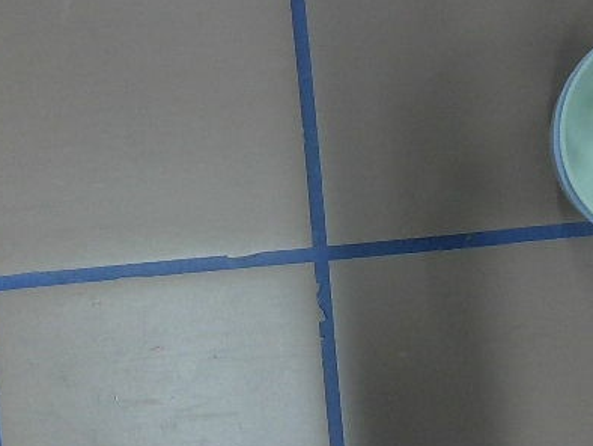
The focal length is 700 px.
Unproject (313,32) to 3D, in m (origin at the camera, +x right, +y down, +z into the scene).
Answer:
(0.011, -0.126, 0.465)

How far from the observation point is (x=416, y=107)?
1.532 ft

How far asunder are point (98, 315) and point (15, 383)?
0.254 ft

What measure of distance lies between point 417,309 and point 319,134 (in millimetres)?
136

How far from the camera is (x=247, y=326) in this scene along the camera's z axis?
485 millimetres

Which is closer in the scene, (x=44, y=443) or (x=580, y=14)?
(x=580, y=14)

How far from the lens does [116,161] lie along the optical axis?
47.8 centimetres

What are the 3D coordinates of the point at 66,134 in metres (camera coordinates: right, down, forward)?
(-0.155, -0.060, 0.478)

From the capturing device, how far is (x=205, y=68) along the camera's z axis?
0.470m

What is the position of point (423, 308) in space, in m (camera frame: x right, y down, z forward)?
(0.086, 0.058, 0.478)

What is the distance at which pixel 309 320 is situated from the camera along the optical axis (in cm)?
48.2

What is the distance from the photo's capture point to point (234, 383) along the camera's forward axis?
488 millimetres

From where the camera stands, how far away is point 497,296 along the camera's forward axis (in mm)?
476

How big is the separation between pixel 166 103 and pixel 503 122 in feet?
0.738

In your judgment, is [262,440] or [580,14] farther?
[262,440]

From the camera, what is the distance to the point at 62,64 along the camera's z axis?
0.473m

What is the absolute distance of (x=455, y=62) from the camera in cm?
46.3

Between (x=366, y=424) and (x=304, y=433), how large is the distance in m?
0.043

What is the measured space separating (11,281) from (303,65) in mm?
249
